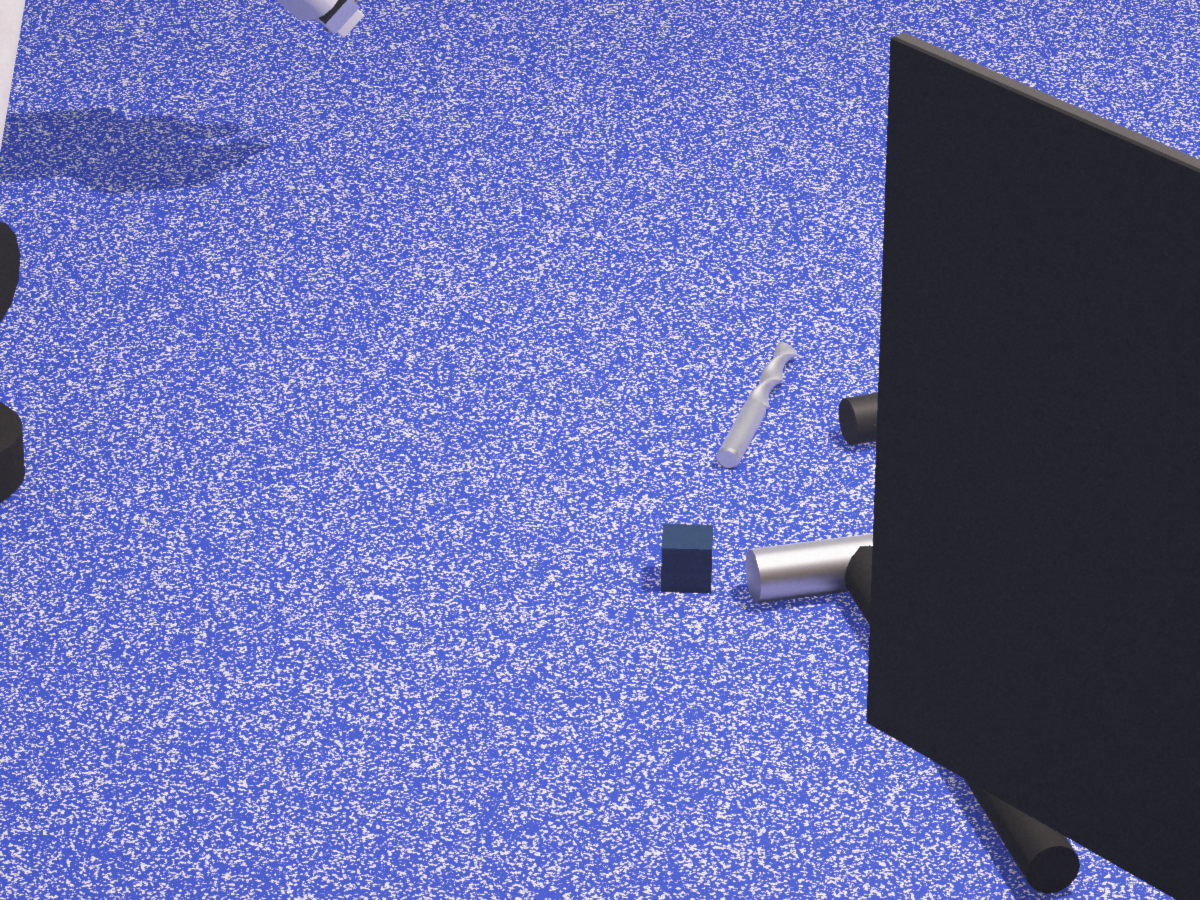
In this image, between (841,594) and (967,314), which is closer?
(967,314)

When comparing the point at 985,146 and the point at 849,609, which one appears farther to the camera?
the point at 849,609

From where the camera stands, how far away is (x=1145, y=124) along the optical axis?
9.328 ft

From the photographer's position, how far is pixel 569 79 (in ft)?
9.508

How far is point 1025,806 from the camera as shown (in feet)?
6.608

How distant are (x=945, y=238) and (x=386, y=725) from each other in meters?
0.442

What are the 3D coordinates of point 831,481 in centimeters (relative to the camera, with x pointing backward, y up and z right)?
(-245.4, -1.6, 11.8)

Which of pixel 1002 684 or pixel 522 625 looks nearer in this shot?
pixel 1002 684

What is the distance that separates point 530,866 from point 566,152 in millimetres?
758

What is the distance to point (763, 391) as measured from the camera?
2.520 meters

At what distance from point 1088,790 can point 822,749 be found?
0.870ft

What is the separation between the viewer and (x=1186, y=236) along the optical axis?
6.011ft

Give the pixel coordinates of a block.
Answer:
[686,558]

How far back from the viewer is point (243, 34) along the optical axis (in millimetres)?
2956

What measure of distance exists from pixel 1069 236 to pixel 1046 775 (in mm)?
247

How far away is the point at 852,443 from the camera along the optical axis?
248.2 centimetres

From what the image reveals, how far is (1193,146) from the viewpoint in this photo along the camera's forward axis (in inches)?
110.87

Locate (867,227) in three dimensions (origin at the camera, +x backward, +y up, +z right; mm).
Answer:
(-2718, 126, 151)
